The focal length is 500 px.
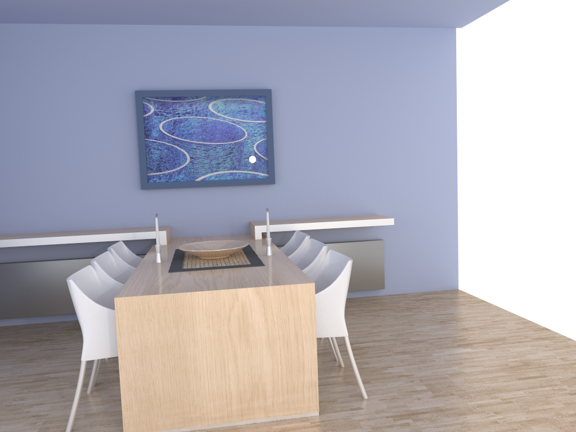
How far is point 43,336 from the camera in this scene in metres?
4.21

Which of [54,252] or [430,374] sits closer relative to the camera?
[430,374]

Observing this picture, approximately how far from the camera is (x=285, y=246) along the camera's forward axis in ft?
14.4

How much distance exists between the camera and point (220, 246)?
3.73m

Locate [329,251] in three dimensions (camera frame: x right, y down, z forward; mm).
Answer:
(266, 230, 3215)

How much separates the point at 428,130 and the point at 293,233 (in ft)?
5.71

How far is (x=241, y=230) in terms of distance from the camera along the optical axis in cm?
486

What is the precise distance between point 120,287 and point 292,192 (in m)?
2.20

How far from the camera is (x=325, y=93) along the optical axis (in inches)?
193

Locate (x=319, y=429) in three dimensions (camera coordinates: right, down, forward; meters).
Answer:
(0.16, 1.08, 2.51)

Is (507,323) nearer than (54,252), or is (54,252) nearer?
(507,323)

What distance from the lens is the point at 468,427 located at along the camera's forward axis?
97.6 inches

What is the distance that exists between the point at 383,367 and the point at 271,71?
293 centimetres

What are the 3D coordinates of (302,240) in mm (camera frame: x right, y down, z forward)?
(128, 210, 4278)

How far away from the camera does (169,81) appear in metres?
4.64

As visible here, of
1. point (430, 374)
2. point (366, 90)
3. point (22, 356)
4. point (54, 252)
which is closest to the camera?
point (430, 374)

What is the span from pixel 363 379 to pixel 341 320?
1.78 ft

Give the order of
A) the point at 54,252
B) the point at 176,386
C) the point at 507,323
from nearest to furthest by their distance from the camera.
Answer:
the point at 176,386 < the point at 507,323 < the point at 54,252

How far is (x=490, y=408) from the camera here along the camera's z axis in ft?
8.75

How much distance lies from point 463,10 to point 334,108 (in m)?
1.44

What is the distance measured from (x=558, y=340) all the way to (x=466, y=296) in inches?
54.0

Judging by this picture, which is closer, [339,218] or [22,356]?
[22,356]

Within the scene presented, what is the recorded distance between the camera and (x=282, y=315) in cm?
258
